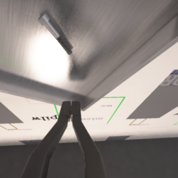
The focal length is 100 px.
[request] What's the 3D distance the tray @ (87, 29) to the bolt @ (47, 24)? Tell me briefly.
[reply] Roughly 0.032 m.
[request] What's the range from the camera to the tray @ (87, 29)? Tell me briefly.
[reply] Approximately 0.088 m.
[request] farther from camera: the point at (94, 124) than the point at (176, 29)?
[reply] yes
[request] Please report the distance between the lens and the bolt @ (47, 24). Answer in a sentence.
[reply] It's about 0.075 m away.
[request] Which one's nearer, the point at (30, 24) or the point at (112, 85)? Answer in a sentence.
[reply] That would be the point at (30, 24).
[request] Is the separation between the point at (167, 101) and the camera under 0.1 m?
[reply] no
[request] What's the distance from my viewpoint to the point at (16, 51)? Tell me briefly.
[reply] Around 0.095 m.
